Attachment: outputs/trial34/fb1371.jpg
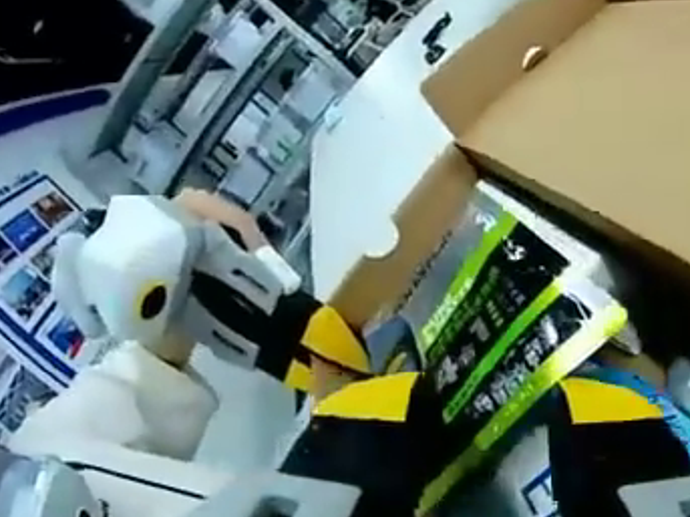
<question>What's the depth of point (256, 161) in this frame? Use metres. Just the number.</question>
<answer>2.50</answer>
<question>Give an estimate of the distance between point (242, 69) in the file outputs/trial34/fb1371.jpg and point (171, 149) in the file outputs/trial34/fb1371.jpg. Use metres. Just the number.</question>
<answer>0.71</answer>
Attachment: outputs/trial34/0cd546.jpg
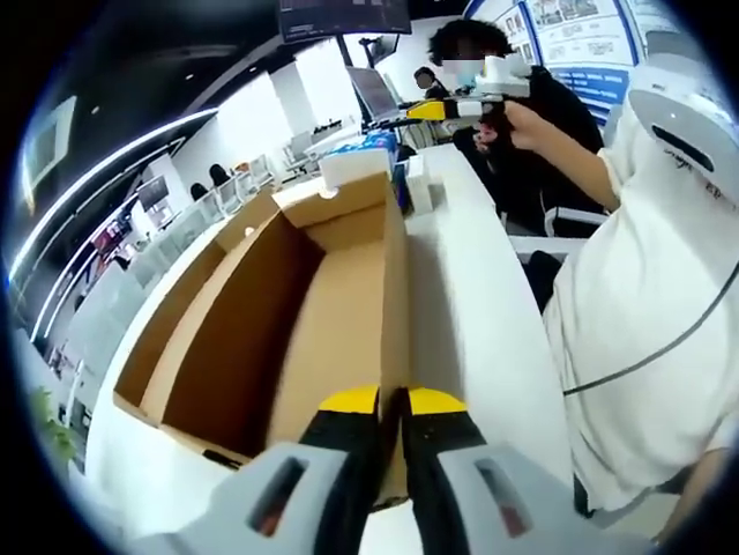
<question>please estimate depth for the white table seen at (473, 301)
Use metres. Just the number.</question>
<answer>0.22</answer>
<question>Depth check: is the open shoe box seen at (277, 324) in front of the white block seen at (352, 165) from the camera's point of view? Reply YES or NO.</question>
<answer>YES</answer>
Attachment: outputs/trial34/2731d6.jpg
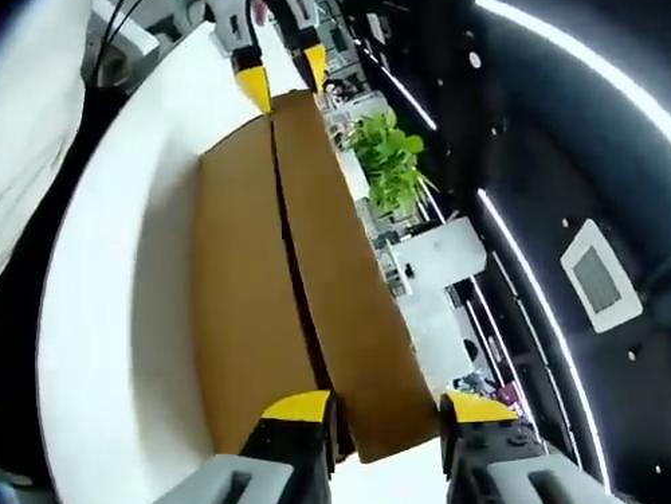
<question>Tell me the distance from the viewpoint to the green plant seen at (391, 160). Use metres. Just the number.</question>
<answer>0.81</answer>
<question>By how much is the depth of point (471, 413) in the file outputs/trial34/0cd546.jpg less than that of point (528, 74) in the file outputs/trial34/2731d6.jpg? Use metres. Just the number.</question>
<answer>1.68</answer>
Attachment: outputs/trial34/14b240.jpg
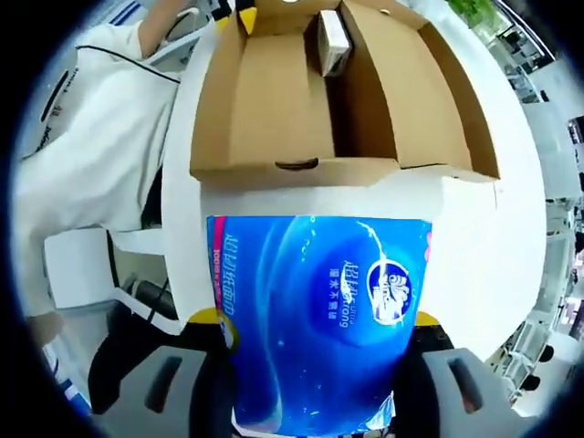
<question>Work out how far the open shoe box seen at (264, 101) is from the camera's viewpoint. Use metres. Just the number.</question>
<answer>0.21</answer>
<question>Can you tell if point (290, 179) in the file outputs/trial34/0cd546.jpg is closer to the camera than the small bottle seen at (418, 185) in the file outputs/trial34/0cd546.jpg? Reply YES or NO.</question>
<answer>NO</answer>
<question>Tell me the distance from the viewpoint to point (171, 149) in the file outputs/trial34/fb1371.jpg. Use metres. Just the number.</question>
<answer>2.47</answer>
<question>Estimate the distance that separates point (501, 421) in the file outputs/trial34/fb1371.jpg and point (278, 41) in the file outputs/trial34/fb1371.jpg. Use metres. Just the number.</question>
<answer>2.52</answer>
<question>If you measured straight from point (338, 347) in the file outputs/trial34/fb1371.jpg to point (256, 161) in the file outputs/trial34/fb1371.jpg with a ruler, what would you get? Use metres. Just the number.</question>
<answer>2.39</answer>
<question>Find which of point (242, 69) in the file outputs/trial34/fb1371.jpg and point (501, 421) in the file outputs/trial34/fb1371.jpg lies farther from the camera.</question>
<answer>point (242, 69) in the file outputs/trial34/fb1371.jpg</answer>
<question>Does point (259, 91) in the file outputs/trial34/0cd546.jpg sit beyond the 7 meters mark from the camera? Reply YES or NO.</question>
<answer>NO</answer>
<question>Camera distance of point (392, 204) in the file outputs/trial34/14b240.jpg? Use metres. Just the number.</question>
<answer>0.22</answer>
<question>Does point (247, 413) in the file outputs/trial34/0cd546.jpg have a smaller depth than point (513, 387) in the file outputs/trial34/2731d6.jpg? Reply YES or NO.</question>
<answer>YES</answer>
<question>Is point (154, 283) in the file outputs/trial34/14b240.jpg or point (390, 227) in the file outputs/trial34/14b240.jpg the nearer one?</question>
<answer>point (390, 227) in the file outputs/trial34/14b240.jpg</answer>
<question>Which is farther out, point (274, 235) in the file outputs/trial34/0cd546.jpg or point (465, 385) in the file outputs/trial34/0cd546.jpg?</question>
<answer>point (274, 235) in the file outputs/trial34/0cd546.jpg</answer>
